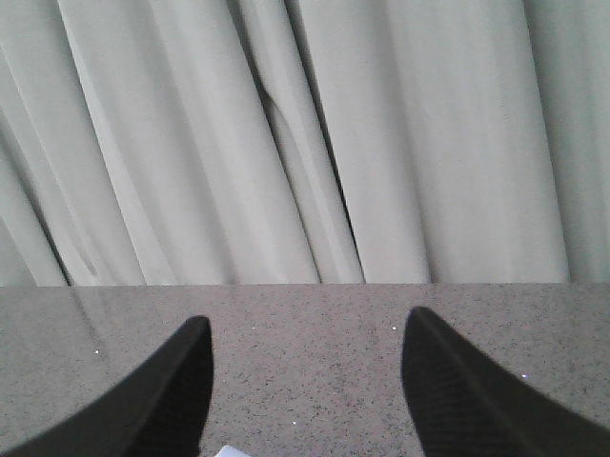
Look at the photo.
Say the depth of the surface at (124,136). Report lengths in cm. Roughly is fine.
75 centimetres.
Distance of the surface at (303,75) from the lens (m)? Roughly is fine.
0.62 metres.
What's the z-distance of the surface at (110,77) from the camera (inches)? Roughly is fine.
28 inches.
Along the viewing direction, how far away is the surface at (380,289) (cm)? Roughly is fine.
66 centimetres.
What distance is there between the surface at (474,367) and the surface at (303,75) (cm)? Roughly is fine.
58 centimetres.
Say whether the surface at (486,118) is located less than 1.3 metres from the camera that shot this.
Yes.
